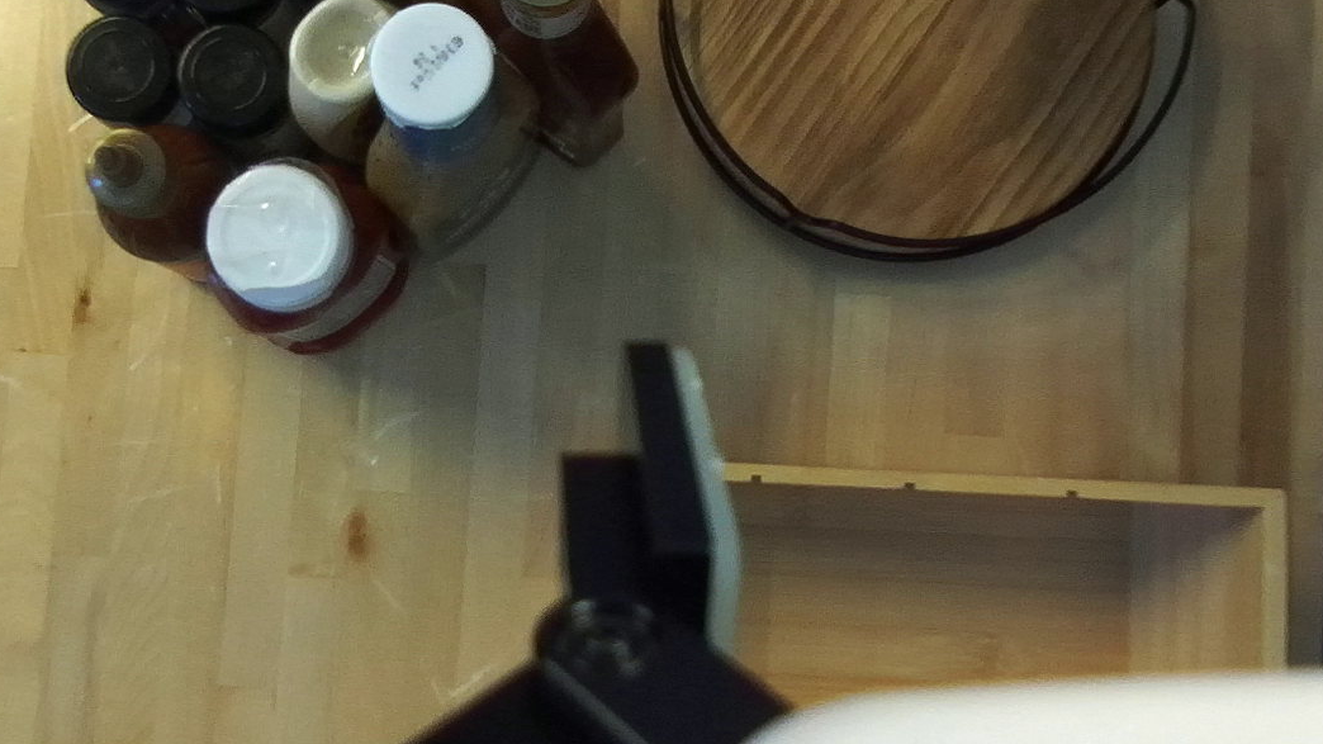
Could you tell me whether the white lid near x=276, y=224 would fit into a gap 8 centimetres wide?
Answer:
yep
Tell me how far into the scene the white lid near x=276, y=224 sits, measured from the camera. [cm]
Answer:
Depth: 49.3 centimetres.
